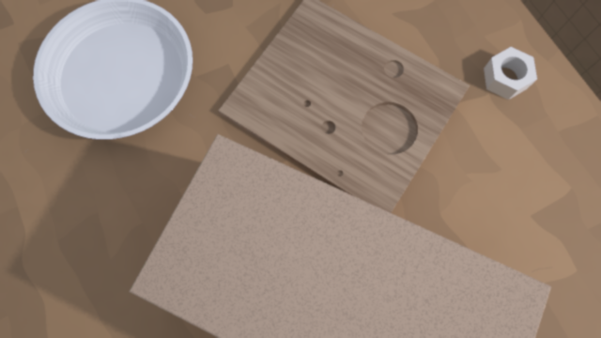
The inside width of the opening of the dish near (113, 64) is 14cm.
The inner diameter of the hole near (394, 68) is 2cm.
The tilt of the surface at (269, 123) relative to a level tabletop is 0 degrees.
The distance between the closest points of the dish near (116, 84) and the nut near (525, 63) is 28cm.
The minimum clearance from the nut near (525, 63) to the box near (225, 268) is 17cm.
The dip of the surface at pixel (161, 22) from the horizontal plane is 64 degrees.
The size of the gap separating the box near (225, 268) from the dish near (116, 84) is 7cm.
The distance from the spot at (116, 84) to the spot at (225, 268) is 24cm.
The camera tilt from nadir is 17 degrees.
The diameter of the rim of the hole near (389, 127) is 5cm.
